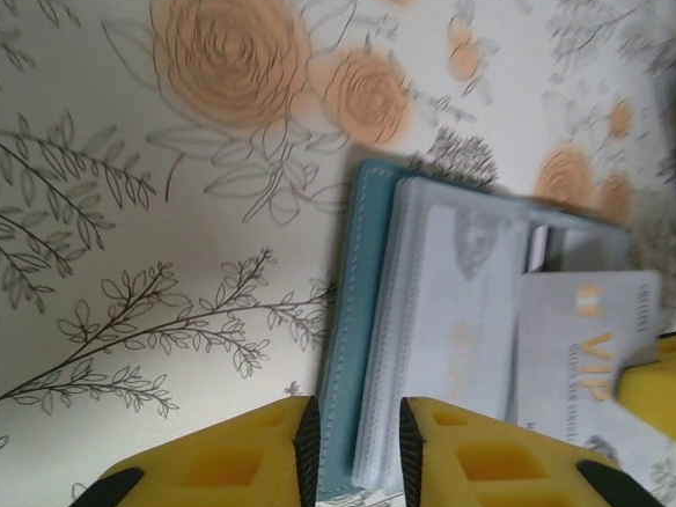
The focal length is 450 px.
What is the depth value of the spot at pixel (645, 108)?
Looks like 8.5 in.
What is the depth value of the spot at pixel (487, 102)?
Estimated at 6.3 in.
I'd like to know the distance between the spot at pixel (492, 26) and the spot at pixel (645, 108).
4.5 in
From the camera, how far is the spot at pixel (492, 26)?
About 6.2 in.
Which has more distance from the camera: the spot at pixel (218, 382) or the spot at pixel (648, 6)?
The spot at pixel (648, 6) is the more distant one.
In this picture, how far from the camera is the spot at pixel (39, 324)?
Approximately 3.9 in.
